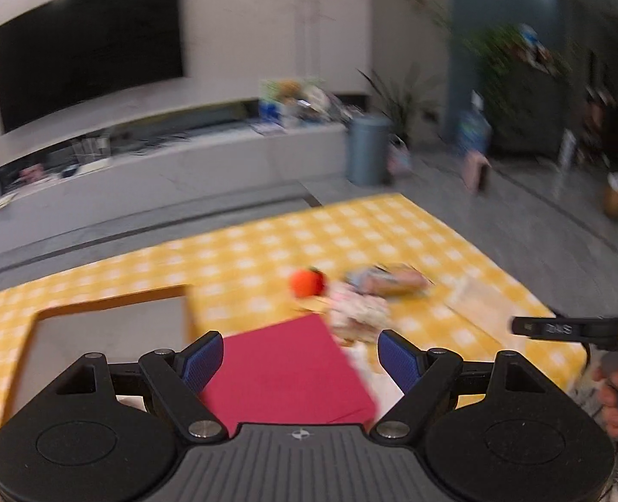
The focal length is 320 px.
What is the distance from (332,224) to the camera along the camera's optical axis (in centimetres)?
63.2

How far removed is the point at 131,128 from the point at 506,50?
273.4 cm

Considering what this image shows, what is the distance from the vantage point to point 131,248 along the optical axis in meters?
1.29

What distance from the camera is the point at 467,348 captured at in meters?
0.37

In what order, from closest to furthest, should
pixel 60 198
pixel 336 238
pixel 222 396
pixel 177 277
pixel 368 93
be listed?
pixel 222 396 → pixel 177 277 → pixel 336 238 → pixel 60 198 → pixel 368 93

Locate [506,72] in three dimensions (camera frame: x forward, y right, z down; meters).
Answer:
(1.895, 1.579, -1.428)

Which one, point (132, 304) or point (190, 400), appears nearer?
point (190, 400)

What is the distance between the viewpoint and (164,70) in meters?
1.34

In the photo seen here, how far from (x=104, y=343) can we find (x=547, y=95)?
11.219 feet

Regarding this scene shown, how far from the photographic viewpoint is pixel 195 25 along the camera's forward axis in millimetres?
1337

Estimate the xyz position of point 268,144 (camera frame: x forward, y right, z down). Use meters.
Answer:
(1.643, -0.214, -0.570)

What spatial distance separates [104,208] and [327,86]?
149.5cm

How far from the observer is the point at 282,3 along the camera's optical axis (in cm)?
142.5

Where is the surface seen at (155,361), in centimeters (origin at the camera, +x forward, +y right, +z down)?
(8.6, -4.7, 3.4)

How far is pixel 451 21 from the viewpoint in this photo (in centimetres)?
179.6

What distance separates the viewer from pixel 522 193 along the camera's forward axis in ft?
5.87

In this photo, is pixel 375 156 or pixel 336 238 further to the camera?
pixel 375 156

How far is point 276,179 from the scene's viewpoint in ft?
5.79

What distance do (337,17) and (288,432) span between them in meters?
2.12

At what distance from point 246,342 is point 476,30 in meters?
2.86

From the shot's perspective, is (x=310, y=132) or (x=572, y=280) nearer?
(x=572, y=280)

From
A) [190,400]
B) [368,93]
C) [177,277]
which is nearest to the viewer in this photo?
[190,400]

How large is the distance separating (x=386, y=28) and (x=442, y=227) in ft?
5.98
